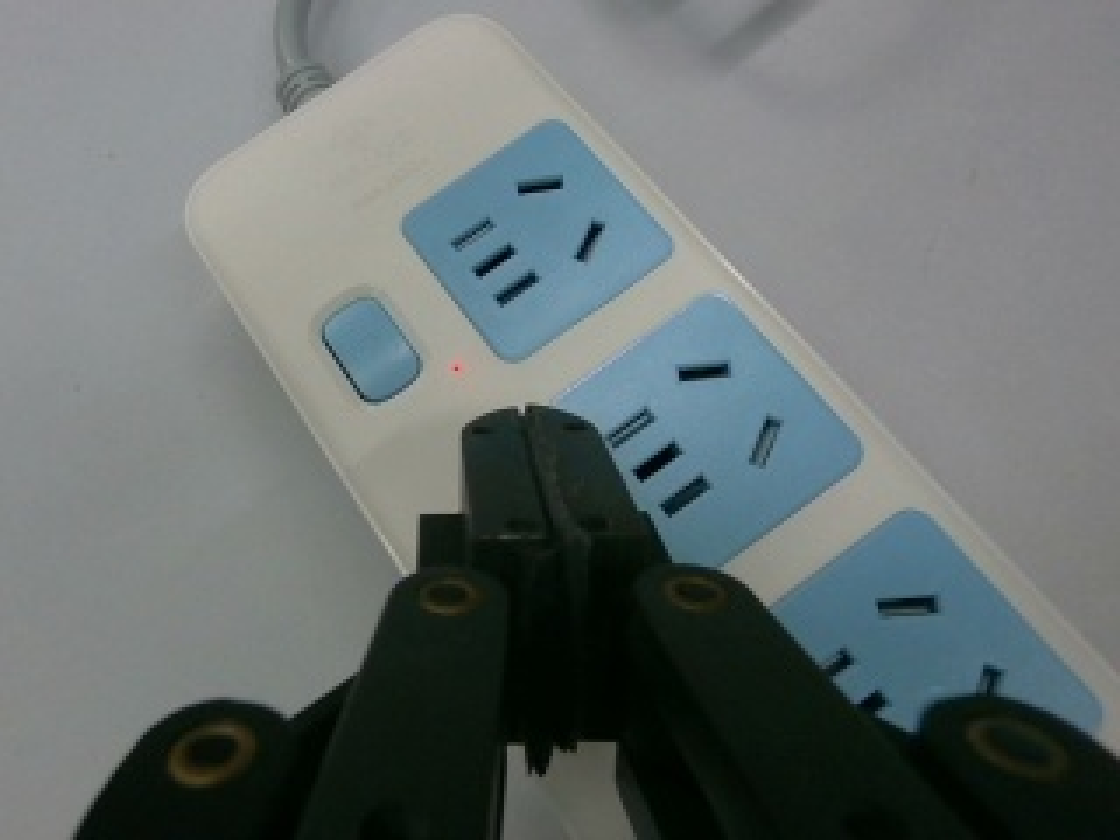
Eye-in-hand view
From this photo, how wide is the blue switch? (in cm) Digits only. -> 1.2
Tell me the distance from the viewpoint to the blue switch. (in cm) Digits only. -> 12.5
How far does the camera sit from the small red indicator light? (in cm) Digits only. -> 12.2
